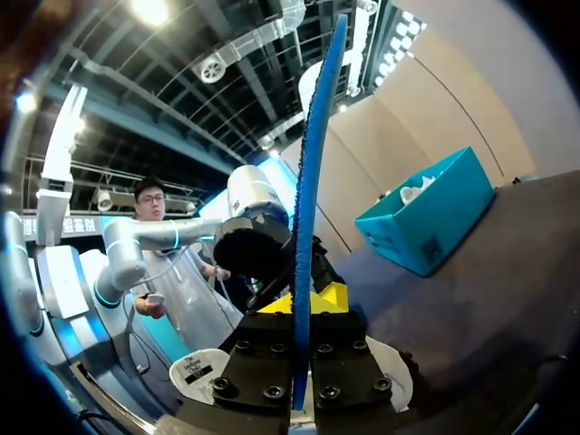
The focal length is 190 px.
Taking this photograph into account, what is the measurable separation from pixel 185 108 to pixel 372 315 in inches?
201.58

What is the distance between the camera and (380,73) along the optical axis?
3824 millimetres

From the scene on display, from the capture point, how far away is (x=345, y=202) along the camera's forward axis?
79.26 inches

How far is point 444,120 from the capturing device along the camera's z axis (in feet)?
4.621

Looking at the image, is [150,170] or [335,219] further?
[150,170]

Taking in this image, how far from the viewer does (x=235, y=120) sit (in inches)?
185.84

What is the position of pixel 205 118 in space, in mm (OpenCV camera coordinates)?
(-2572, -2757, 3999)

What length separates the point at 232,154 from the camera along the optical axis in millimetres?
5494

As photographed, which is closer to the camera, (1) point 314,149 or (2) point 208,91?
(1) point 314,149

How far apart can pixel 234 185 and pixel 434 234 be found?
396mm

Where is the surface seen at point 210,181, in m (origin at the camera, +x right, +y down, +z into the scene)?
(-3.111, -1.392, 5.808)

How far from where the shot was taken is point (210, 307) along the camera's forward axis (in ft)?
2.625

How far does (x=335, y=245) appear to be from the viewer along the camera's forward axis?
2.055m

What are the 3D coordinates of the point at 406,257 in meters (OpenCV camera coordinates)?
(0.217, 0.073, 0.354)

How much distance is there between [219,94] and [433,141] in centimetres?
463.9

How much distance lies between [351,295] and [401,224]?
0.257m

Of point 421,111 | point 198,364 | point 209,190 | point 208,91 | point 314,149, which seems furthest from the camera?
point 209,190

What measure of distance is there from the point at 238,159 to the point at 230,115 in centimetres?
158.5

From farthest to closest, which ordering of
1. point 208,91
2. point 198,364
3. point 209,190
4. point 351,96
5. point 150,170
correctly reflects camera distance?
point 209,190 → point 351,96 → point 150,170 → point 208,91 → point 198,364

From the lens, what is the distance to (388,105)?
186.6cm

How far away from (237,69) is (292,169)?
3530 mm

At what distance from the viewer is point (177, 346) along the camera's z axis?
1.571 m

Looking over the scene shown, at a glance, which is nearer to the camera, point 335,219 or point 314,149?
point 314,149
